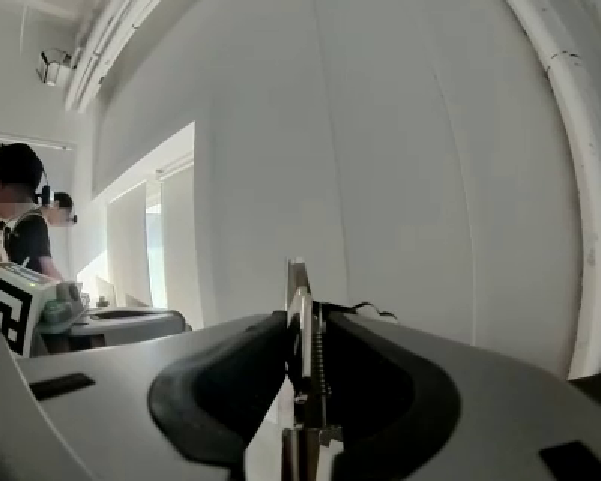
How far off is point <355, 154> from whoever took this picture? 50.4 centimetres
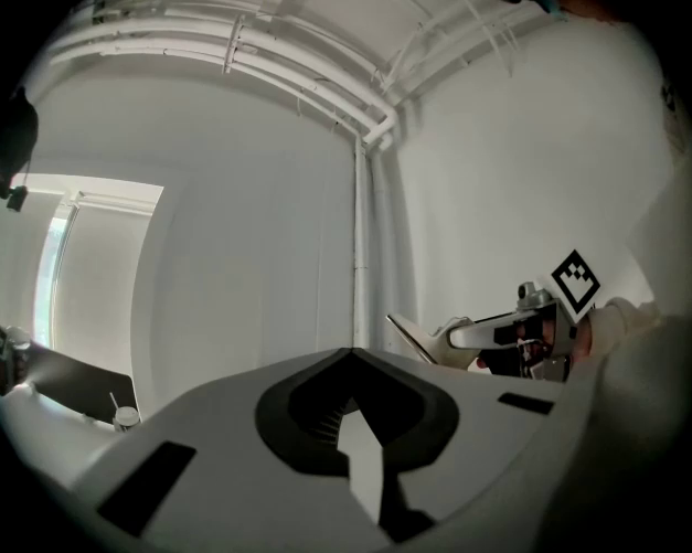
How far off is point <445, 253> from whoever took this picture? 107.6 centimetres
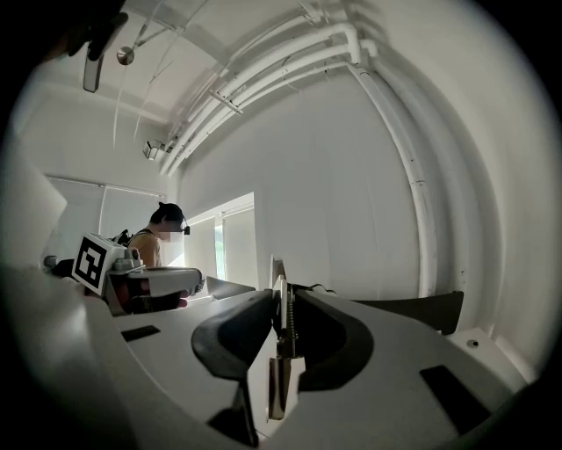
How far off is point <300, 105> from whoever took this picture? 98.0 centimetres
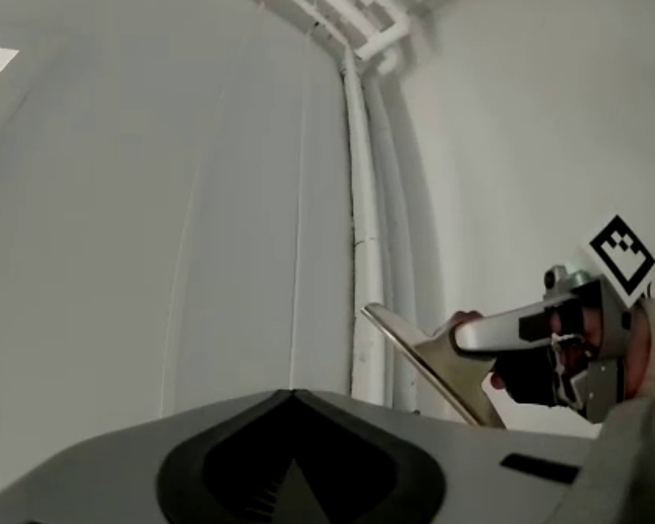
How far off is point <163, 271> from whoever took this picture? 37.9 centimetres
